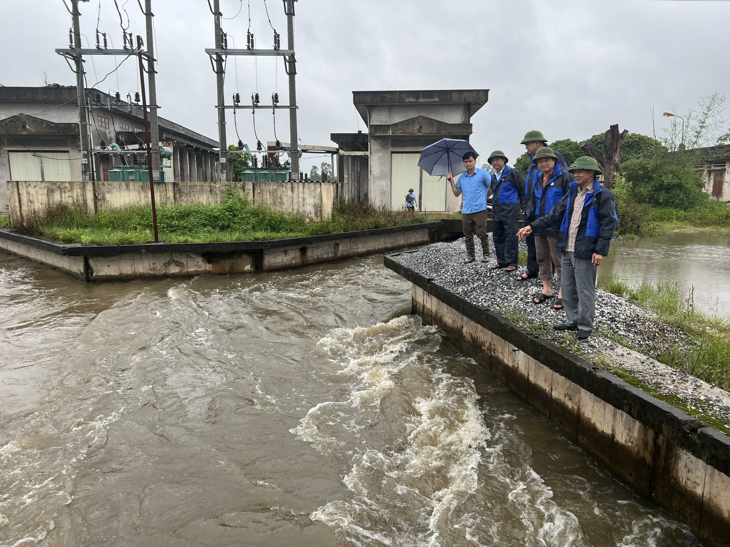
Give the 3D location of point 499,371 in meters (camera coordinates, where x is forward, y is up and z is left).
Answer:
(5.51, -1.17, -1.60)

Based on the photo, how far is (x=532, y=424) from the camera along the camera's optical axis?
450 centimetres

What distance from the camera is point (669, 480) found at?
122 inches

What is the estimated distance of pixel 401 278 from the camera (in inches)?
458

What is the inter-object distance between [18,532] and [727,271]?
11842 millimetres

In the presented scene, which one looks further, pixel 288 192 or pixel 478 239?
pixel 288 192

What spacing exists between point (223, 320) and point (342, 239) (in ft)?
21.2

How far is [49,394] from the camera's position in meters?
5.15

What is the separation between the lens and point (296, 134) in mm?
15289

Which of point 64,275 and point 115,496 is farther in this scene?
point 64,275

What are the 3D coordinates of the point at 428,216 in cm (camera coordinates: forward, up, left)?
(1816, 223, -248)

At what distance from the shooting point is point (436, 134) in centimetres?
1800

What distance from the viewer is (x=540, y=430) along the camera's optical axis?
4.38 metres

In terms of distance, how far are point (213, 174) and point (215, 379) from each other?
115ft

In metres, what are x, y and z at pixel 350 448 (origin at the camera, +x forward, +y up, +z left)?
(4.18, -1.58, 0.13)

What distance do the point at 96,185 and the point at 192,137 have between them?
58.1 ft

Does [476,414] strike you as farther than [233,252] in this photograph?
No

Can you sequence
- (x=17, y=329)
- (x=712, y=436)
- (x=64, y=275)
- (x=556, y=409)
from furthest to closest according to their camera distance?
(x=64, y=275) > (x=17, y=329) > (x=556, y=409) > (x=712, y=436)

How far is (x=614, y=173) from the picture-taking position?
1817 cm

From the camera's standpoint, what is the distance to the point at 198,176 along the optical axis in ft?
110

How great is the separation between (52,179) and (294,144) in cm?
1195

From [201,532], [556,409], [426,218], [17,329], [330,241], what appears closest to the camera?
[201,532]

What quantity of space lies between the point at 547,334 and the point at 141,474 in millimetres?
3820
